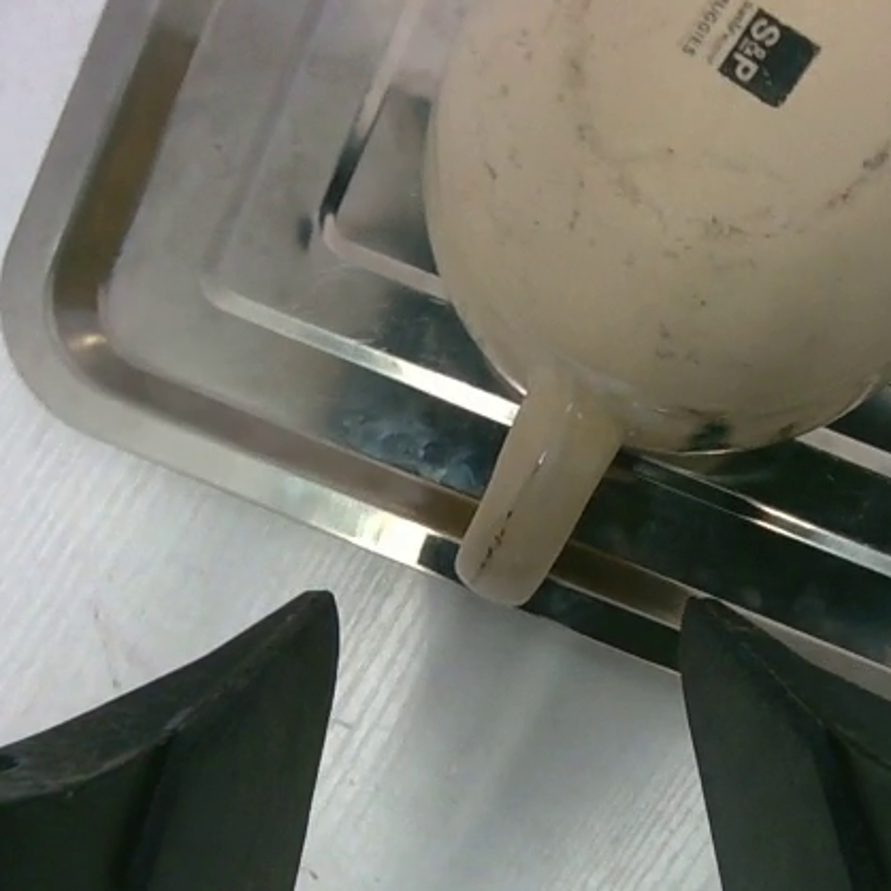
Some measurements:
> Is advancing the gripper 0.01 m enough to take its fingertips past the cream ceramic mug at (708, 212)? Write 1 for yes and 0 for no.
0
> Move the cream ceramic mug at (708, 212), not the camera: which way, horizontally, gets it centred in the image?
Left
